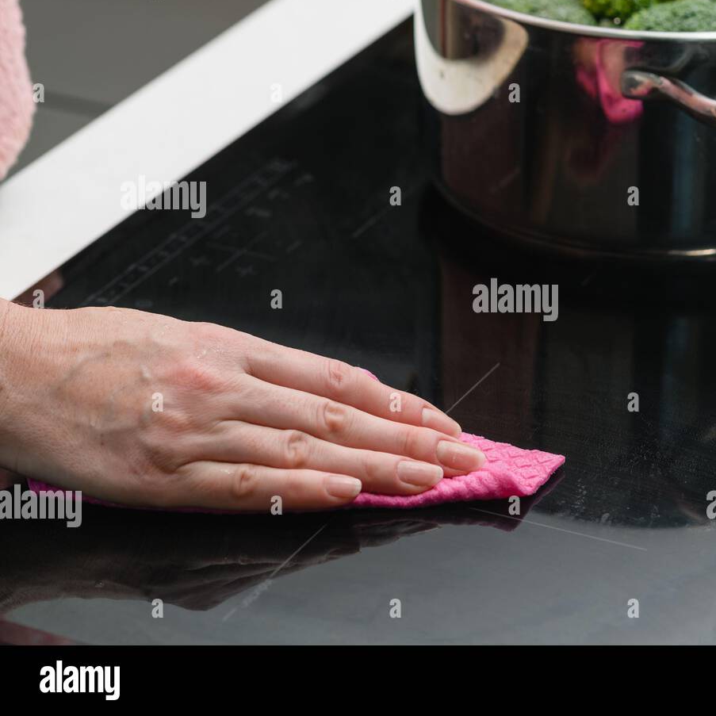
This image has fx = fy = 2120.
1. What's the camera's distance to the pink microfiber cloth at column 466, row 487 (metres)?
0.785
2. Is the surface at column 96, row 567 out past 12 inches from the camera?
yes
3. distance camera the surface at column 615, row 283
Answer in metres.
0.920
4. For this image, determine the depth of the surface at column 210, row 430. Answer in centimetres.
77.3
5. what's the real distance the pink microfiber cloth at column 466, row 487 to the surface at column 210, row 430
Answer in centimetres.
9.6
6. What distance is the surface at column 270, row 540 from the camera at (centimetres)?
77.4
